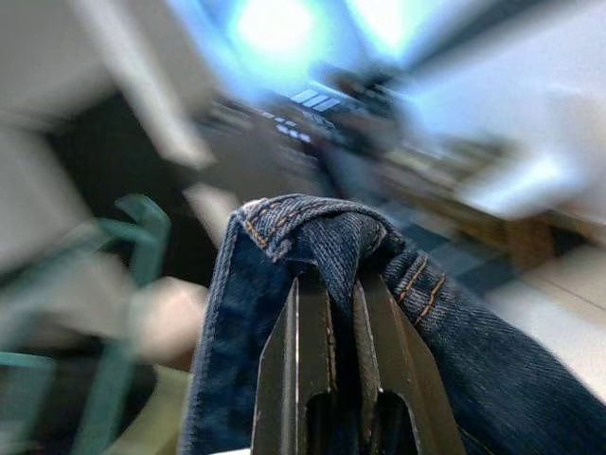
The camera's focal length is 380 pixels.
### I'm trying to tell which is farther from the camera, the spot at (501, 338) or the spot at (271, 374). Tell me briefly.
The spot at (501, 338) is the more distant one.

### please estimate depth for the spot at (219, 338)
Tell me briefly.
12.0 cm, roughly.

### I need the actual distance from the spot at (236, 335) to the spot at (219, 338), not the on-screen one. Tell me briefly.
0.5 cm

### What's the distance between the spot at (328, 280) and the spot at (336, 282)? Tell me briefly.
I'd say 0.2 cm.

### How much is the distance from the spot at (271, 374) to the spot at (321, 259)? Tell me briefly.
Somewhere around 3.0 cm.

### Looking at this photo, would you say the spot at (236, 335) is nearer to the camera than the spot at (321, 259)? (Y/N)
N.

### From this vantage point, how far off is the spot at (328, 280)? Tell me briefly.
I'd estimate 8.7 cm.

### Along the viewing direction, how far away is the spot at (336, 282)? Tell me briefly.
It's roughly 8.6 cm from the lens.

